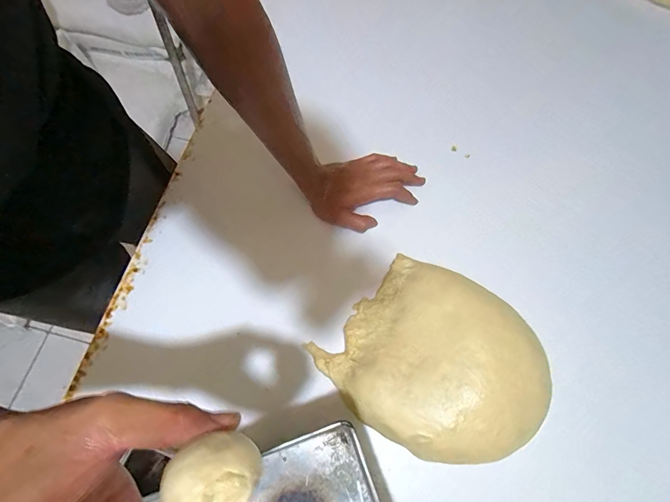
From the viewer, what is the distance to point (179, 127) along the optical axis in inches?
66.87

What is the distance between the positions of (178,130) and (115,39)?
1.397ft

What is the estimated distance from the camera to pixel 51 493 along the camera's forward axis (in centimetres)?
15.4

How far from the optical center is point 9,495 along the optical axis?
0.502ft

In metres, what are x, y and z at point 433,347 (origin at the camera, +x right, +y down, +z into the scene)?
(0.119, 0.117, 0.440)

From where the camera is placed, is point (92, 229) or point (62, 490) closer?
point (62, 490)

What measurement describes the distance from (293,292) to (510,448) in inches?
13.16

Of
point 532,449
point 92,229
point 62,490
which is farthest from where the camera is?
point 92,229

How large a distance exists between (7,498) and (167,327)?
36.8 cm

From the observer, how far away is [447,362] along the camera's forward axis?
1.408 feet

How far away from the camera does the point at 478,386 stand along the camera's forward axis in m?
0.41

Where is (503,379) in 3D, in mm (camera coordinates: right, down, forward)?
(193, 147, 415)

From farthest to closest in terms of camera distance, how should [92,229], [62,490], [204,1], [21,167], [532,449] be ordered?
[92,229] → [532,449] → [21,167] → [204,1] → [62,490]

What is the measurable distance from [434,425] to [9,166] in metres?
0.55

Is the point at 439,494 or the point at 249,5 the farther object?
the point at 439,494

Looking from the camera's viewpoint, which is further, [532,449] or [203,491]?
[532,449]

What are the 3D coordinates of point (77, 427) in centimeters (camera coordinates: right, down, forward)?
(-12.6, 8.6, 17.7)

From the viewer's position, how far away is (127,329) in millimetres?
505

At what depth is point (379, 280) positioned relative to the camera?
1.744 ft

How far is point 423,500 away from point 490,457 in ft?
0.31

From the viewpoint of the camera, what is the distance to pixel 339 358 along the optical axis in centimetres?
47.6

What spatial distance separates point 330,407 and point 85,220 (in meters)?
0.41

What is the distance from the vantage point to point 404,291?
0.49 m
